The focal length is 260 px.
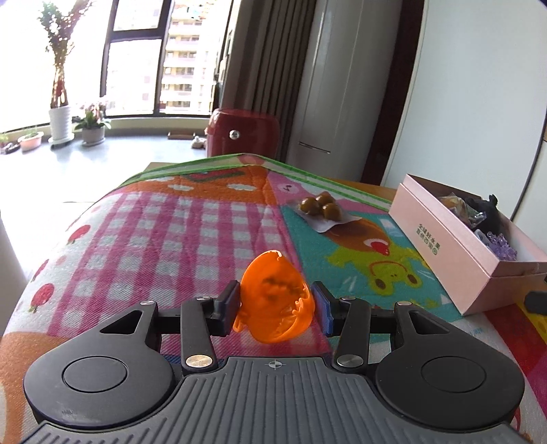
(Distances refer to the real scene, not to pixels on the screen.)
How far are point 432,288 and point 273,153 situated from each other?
29.28 inches

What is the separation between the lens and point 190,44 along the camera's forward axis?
6.847ft

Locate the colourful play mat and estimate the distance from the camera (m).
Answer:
[171,232], 0.216 m

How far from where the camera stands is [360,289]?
203 mm

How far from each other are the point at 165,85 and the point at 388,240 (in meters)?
2.837

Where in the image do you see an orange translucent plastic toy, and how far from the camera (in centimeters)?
[275, 297], 12.9 centimeters

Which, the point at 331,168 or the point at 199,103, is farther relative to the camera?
the point at 199,103

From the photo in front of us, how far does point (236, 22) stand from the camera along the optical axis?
78.1 cm

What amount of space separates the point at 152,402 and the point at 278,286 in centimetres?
9.3

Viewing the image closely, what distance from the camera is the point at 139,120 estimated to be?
2304 millimetres

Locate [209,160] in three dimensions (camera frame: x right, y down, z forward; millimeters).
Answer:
(-108, -105, 393)

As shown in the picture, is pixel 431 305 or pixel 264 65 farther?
pixel 264 65

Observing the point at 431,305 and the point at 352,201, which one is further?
the point at 352,201

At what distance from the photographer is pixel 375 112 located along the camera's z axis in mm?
881

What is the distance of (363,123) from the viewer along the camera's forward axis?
2.880ft

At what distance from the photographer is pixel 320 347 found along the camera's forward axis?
149 mm

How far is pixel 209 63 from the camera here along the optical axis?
2.248 metres

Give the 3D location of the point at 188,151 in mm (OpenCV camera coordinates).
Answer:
(-757, -642, 2067)

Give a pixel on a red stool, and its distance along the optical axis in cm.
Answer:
[243,133], 75.3 cm

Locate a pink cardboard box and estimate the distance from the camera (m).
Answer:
(455, 246), 0.208 m

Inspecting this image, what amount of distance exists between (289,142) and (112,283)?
0.963 meters
